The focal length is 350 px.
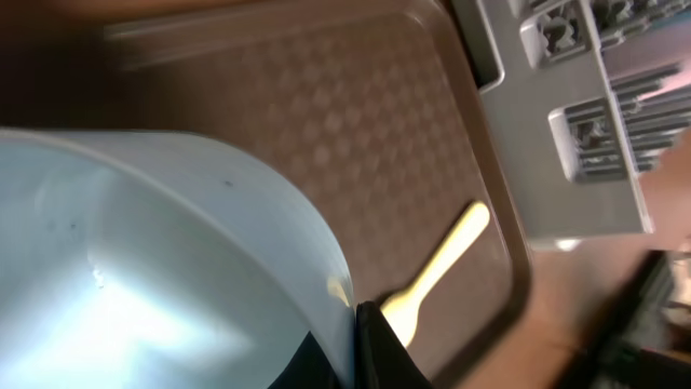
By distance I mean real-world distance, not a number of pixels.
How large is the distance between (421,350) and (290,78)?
0.716 feet

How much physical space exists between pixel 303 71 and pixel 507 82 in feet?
0.54

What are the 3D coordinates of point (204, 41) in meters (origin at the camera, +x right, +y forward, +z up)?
(-0.083, 0.201, 0.089)

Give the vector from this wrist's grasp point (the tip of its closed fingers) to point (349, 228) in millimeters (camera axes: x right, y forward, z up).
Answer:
(2, 146, 11)

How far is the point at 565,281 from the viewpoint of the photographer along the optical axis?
0.36 meters

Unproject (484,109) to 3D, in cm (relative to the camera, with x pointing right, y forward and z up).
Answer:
(11.8, 30.3, 7.4)

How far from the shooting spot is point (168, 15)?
0.19m

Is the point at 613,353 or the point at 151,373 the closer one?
the point at 151,373

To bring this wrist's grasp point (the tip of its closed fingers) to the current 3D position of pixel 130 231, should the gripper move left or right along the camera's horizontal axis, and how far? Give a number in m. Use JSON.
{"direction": "left", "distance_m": 0.074}

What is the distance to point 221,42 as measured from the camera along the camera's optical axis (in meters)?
0.21

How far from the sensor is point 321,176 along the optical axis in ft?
0.76

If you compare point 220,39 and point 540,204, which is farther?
point 540,204

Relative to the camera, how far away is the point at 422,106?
0.28 metres

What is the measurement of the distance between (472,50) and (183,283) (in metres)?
0.28

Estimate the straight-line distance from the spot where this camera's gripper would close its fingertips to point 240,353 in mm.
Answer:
59

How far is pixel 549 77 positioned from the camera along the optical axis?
0.25 meters

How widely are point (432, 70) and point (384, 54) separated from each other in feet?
0.16

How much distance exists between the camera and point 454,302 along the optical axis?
0.28 meters

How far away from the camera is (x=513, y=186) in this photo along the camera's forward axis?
1.044ft

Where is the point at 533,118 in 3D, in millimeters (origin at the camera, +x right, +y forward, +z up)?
(146, 274, 60)

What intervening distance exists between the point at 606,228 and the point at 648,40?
188mm

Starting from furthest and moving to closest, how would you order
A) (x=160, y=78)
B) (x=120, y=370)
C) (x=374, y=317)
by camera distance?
(x=160, y=78), (x=120, y=370), (x=374, y=317)

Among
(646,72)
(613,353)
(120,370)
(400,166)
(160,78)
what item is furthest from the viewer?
(613,353)

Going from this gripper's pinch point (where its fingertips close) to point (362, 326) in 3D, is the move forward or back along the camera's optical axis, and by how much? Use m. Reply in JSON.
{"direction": "back", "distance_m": 0.019}

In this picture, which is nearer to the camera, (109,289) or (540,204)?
(109,289)

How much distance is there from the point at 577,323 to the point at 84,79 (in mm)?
468

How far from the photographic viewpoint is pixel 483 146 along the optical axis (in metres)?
0.30
